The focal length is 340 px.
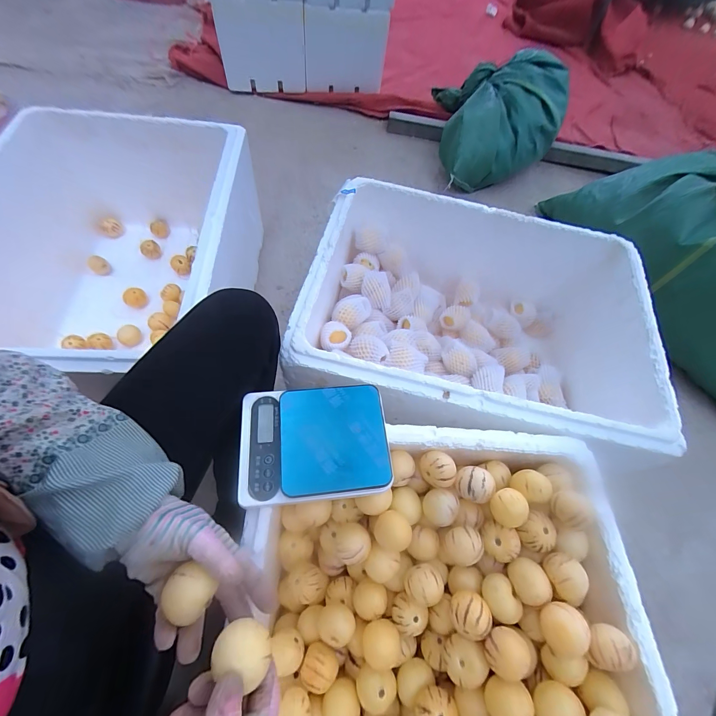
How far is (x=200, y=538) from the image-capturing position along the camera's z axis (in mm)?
296

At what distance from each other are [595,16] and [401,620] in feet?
8.67

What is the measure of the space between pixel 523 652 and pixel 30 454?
50.8 cm

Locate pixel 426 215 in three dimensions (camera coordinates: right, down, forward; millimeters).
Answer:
(142, -294, 703)

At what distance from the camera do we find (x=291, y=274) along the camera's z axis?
0.99m

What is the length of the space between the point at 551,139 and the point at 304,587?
4.699 ft

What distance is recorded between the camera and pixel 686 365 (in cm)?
87.3

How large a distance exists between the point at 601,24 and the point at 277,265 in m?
2.17

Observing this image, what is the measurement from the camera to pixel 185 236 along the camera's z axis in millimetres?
1026

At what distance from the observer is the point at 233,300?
43.6 cm

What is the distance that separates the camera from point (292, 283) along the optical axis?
96.5cm

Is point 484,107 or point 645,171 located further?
point 484,107

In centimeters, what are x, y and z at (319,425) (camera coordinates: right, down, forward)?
(-4.5, 7.9, 39.8)

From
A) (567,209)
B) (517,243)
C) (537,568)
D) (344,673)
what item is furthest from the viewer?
(567,209)

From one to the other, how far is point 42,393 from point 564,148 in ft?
5.39

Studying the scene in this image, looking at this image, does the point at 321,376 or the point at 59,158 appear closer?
the point at 321,376

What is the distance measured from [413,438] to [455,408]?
3.47 inches

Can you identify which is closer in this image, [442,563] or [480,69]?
[442,563]

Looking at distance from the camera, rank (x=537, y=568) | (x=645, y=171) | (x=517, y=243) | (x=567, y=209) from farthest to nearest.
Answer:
(x=567, y=209) → (x=645, y=171) → (x=517, y=243) → (x=537, y=568)

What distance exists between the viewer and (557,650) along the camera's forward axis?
14.18 inches

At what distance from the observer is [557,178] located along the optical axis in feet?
4.34

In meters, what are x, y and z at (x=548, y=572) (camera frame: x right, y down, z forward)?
(0.220, 0.248, 0.393)

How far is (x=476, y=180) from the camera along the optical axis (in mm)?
1108
